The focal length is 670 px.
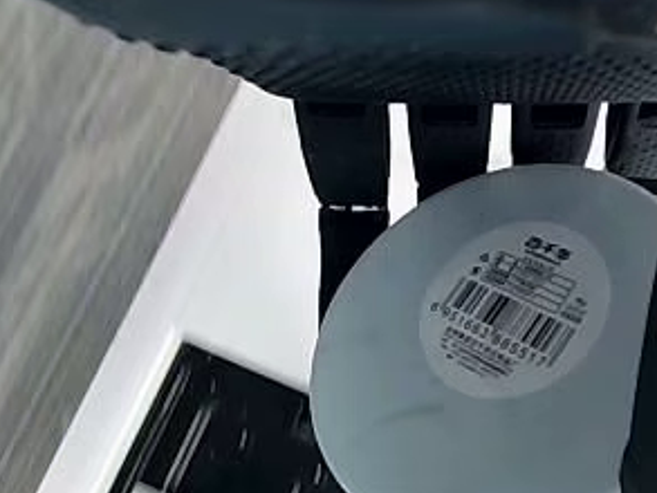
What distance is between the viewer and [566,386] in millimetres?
83

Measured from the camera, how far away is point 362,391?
10.4 centimetres

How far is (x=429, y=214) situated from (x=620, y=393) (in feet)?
0.166

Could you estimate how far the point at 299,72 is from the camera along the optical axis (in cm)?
8.9

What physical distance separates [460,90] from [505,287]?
0.030m

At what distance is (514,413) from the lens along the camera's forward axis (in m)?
0.085

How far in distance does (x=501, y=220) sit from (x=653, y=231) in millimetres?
25

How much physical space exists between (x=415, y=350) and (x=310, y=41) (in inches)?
2.07

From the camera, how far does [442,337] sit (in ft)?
0.328

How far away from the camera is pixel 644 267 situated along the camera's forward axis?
8.8cm

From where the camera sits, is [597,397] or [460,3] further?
[597,397]

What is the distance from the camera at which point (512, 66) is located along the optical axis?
7.6cm

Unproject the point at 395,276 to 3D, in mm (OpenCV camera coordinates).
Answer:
(12, 5, 113)

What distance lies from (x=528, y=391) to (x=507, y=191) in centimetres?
3.9

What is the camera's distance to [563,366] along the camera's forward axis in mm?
85

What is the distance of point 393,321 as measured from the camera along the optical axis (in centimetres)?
10.8

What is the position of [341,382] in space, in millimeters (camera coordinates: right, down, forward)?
(2, 22, 107)

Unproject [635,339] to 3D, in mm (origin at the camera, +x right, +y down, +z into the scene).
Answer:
(41, 12, 82)
